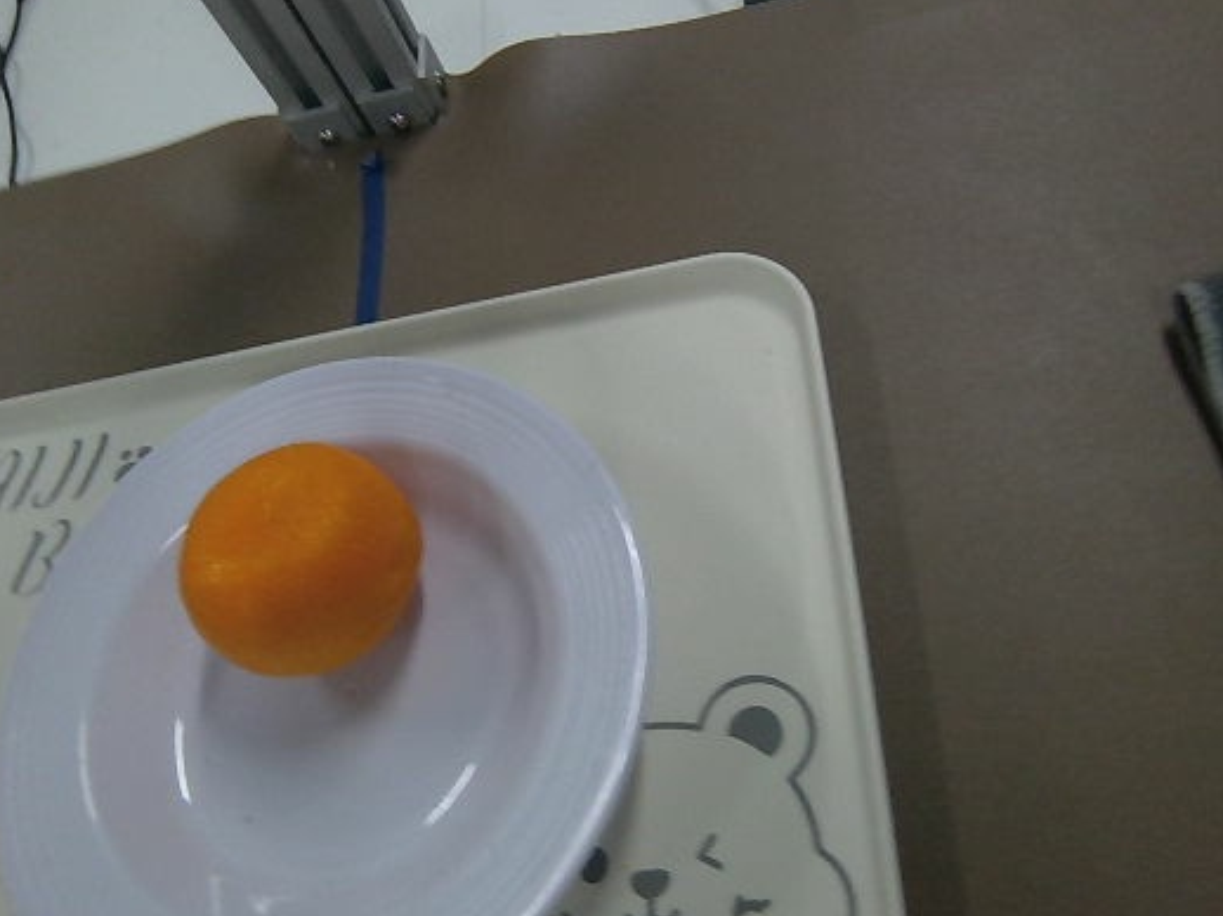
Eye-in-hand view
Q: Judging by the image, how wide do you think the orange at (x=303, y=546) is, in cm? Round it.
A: That'd be about 7 centimetres.
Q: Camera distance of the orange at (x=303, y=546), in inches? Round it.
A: Around 13 inches.
